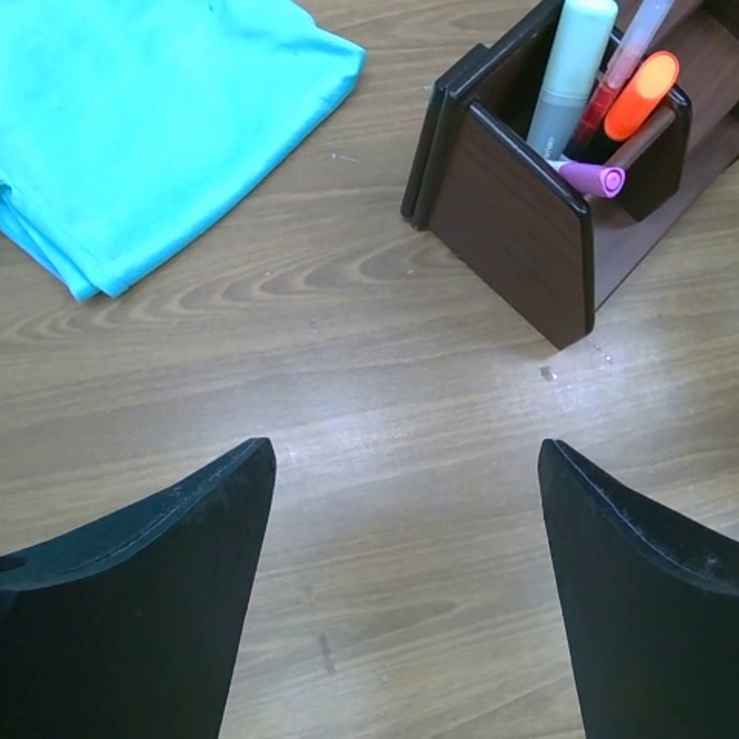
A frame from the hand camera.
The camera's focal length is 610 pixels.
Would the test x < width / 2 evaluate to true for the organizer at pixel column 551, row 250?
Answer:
No.
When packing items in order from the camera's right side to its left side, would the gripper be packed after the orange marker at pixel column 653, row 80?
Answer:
Yes.
